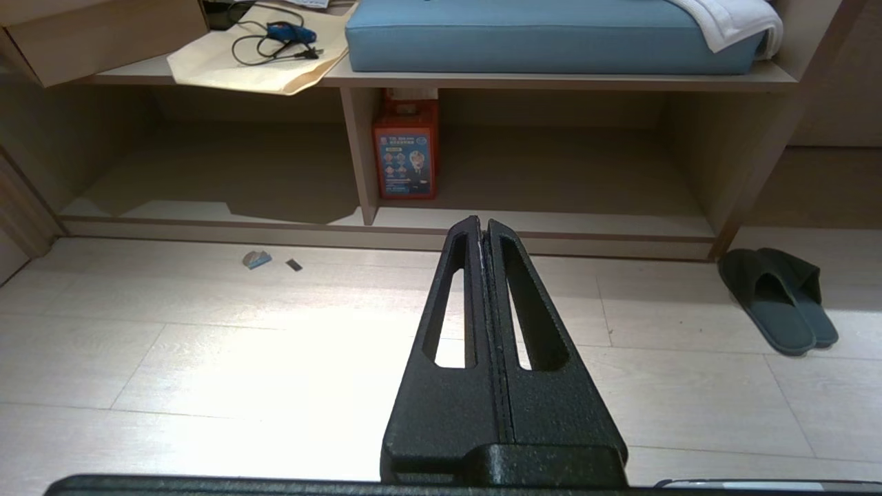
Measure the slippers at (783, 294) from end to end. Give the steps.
Actual size ≈ 18.7 cm
Opposite edges: (751, 320), (819, 268)
Size in the image = √((819 - 751)² + (320 - 268)²) = 86 px
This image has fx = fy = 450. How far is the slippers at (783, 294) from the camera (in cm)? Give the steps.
Depth = focal length · actual size / size in the image = 450 · 18.7 / 86 = 97.8 cm
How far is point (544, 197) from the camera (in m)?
1.119
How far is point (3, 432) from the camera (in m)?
0.786
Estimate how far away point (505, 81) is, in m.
0.801
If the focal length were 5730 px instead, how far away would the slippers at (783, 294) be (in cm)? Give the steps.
Depth = focal length · actual size / size in the image = 5730 · 18.7 / 86 = 1245.9 cm
